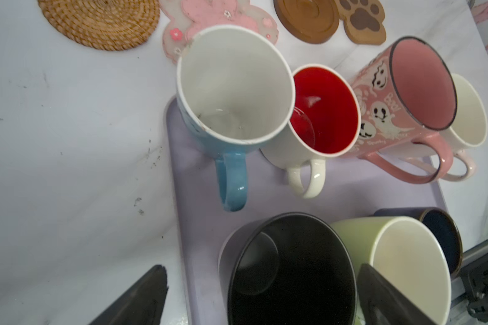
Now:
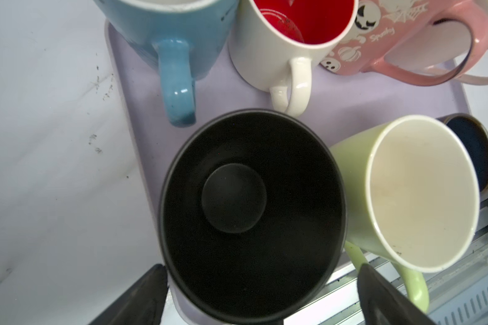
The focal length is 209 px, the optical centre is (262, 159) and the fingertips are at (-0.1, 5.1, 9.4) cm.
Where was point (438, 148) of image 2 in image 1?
[420, 242]
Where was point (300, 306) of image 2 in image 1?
out of view
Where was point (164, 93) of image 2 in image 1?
[226, 188]
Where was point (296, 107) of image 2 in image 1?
[312, 192]
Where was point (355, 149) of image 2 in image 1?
[358, 234]
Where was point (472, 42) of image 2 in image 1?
[440, 162]
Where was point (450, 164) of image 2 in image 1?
[429, 256]
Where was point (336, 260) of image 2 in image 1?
out of view
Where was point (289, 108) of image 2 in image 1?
[306, 192]
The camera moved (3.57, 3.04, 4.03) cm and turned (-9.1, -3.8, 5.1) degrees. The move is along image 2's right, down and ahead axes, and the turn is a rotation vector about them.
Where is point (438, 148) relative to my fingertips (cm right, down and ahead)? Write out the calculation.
In image 1: (420, 242)
Lens distortion: small, but non-square pixels can throw off triangulation
Estimated depth ≈ 13.5 cm
Right of the camera = (x − centre x) × depth / focal length = (438 − 262) × 13.5 / 209 = 11.4 cm
Down from the camera = (y − centre y) × depth / focal length = (148 − 159) × 13.5 / 209 = -0.7 cm
Offset = (right, down, depth) − fingertips = (11.4, -0.7, 13.5) − (-0.1, 5.1, 9.4) = (11.5, -5.8, 4.1) cm
Between the fingers? no
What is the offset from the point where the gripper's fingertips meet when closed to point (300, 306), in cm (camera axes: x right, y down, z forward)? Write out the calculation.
In image 1: out of view, so can't triangulate
Estimated depth ≈ 9.2 cm
Right of the camera ≈ 1.6 cm
Down from the camera ≈ 6.1 cm
Offset = (right, down, depth) − fingertips = (1.6, 6.1, 9.2) − (-0.1, 5.1, 9.4) = (1.7, 1.0, -0.2) cm
Between the fingers? yes
